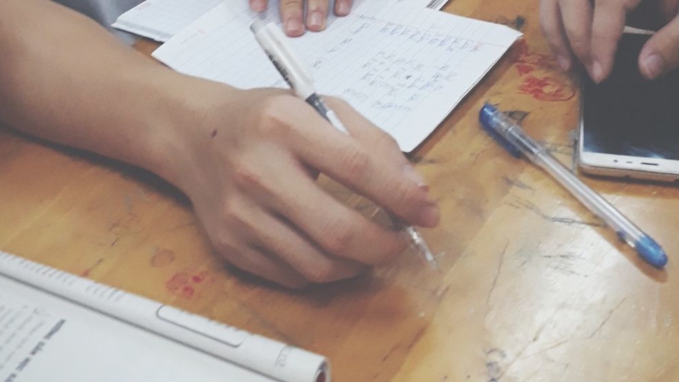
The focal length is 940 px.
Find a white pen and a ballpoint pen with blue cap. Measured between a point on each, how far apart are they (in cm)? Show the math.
White pen: pixel (313, 99), depth: about 44.0 cm
Ballpoint pen with blue cap: pixel (570, 183), depth: about 46.5 cm
Difference in the image plane: about 13.2 cm
Depth difference = 46.5 - 44.0 = 2.5 cm
Distance = sqrt(difference in the image plane^2 + depth difference^2) = sqrt(13.2^2 + 2.5^2) = 13.4 cm
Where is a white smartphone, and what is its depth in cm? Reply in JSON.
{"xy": [648, 122], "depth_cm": 48.6}
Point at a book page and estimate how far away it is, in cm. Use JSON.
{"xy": [356, 58], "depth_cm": 55.1}
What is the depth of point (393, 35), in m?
0.57
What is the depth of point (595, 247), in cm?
43.9
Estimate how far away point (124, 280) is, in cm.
44.4
